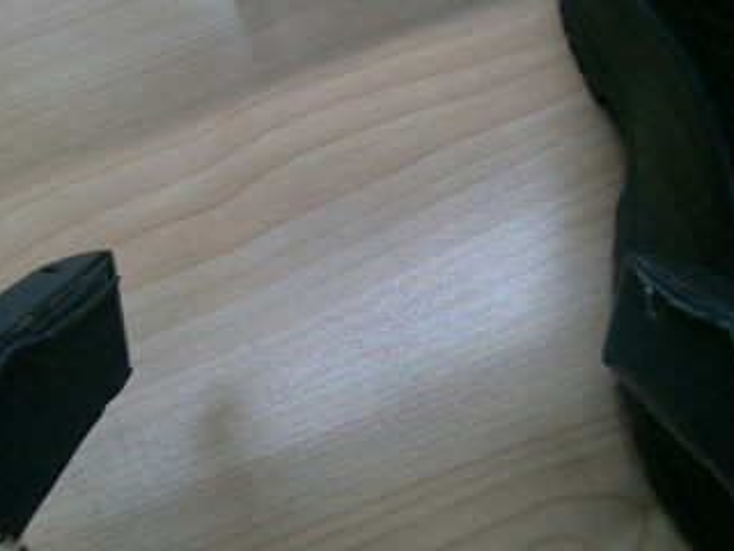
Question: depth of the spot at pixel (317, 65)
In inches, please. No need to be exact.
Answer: 7 inches.

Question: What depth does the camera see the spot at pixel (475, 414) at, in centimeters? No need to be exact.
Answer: 12 centimeters.

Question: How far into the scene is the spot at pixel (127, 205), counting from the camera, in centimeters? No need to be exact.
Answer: 14 centimeters.

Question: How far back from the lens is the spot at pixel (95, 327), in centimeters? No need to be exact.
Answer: 8 centimeters.

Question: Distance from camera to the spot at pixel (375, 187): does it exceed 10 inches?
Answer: Nope.

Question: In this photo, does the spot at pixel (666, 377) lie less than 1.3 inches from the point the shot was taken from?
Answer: Nope.

